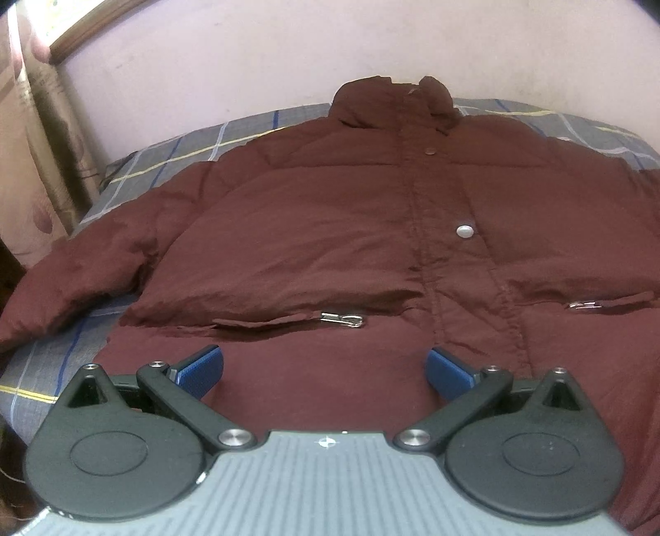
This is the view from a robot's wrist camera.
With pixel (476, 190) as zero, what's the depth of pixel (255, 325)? -70 mm
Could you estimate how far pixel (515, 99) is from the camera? 486 mm
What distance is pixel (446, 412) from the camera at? 69 mm
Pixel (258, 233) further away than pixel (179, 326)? Yes
